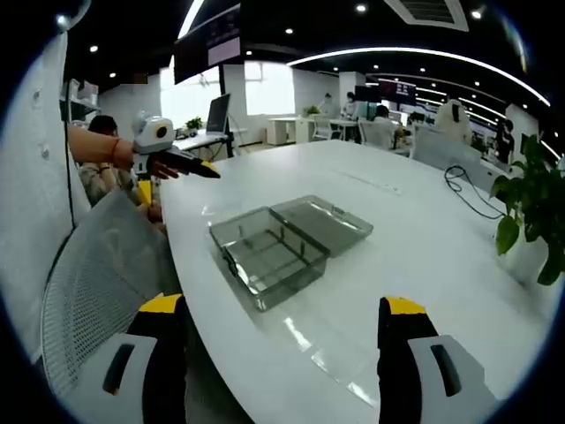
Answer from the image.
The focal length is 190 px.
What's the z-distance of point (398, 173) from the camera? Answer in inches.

Around 25.0 in.

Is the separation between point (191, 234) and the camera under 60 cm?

Yes.

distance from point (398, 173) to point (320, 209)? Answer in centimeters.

Around 49.5 cm.

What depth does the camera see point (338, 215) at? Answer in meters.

Around 0.348 m.

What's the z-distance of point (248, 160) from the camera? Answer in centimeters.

Around 82.4 cm.

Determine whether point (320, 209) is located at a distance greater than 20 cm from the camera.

Yes.

